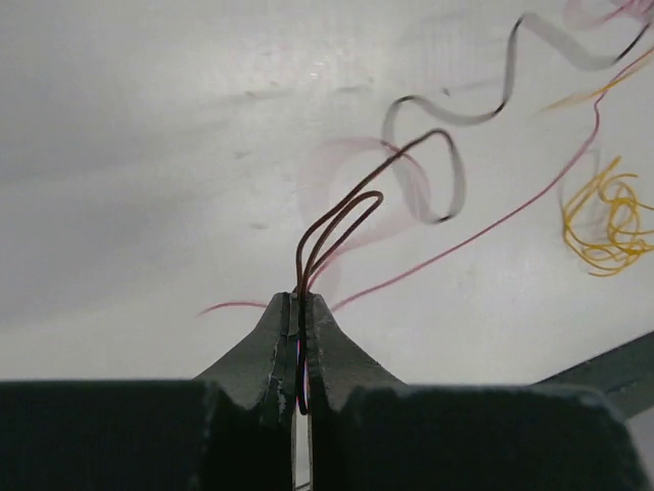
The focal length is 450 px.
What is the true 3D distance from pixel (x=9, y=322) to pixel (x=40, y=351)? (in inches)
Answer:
0.9 in
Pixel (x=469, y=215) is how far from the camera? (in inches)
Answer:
12.0 in
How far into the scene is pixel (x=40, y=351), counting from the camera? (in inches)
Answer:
9.0 in
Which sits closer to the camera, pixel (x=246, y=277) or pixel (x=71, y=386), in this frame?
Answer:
pixel (x=71, y=386)
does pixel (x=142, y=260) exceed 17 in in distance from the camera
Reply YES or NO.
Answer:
NO
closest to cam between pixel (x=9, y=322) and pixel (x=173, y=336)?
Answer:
pixel (x=9, y=322)
